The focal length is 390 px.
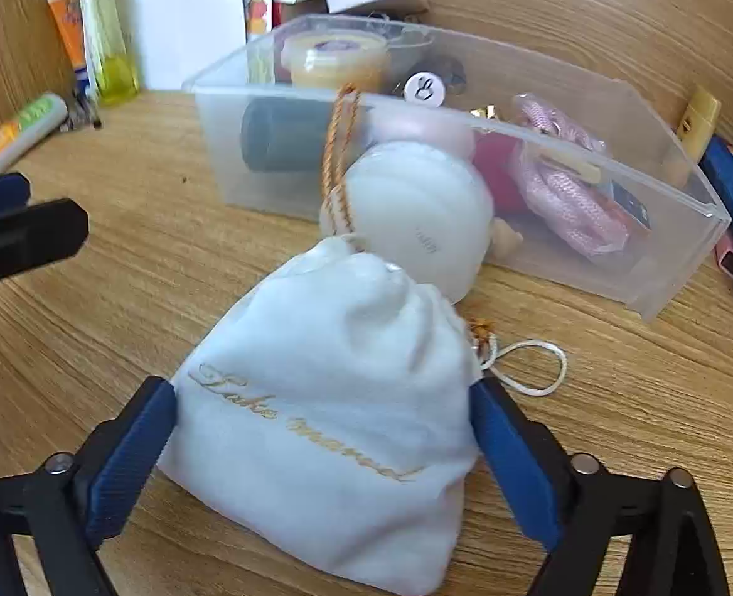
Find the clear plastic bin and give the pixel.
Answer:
(703, 214)

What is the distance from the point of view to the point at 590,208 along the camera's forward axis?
13.9 centimetres

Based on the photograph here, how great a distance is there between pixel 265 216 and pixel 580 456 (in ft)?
0.578

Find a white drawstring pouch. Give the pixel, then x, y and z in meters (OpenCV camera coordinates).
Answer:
(326, 415), at (-0.010, 0.032, 0.101)

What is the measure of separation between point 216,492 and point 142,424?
0.116 feet

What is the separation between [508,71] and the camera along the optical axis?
0.756 ft

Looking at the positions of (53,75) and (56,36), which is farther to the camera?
(53,75)

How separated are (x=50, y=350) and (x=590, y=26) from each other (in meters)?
0.455

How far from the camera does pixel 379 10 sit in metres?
0.256

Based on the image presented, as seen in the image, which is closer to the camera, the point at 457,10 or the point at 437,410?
the point at 437,410

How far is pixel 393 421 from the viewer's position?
98 mm

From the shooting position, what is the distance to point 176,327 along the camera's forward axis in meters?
0.148

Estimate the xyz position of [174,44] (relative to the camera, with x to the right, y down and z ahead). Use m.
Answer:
(-0.166, -0.228, 0.262)

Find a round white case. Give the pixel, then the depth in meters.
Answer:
(420, 220), 0.129 meters

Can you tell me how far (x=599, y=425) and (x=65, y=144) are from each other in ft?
1.351

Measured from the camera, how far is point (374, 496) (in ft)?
0.312

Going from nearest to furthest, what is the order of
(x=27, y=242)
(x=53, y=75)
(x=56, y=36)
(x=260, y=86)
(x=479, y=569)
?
(x=27, y=242), (x=479, y=569), (x=260, y=86), (x=56, y=36), (x=53, y=75)

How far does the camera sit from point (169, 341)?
5.66 inches

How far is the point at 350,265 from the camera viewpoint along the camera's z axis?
0.104m

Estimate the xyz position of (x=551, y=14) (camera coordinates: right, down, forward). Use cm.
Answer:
(17.7, -24.8, 25.0)
